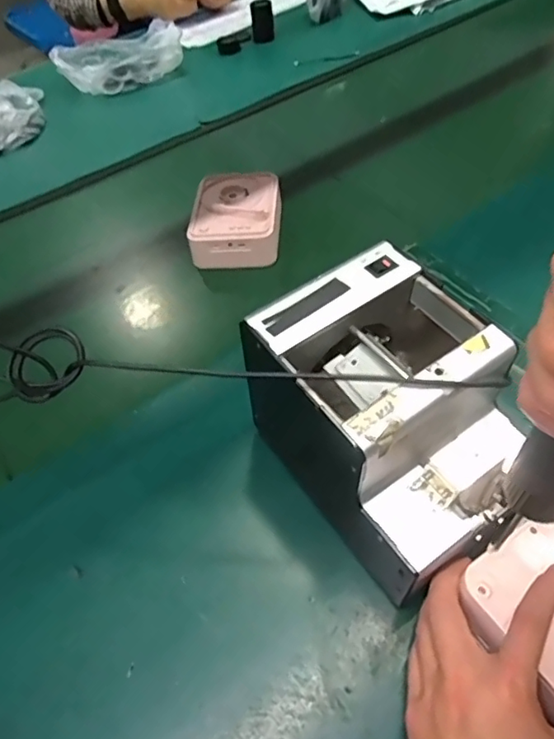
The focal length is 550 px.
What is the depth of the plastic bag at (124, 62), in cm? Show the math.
Endpoints: (56, 70), (180, 36)
True size ≈ 22.1 cm
Size in the image = sqrt((180 - 56)^2 + (70 - 36)^2) = 129 px
Depth = focal length * true size / size in the image = 550 * 22.1 / 129 = 94.2 cm
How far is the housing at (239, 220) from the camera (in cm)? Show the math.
Endpoints: (234, 173), (234, 269)
True size ≈ 11.3 cm
Size in the image = 269 - 173 = 96 px
Depth = focal length * true size / size in the image = 550 * 11.3 / 96 = 64.7 cm
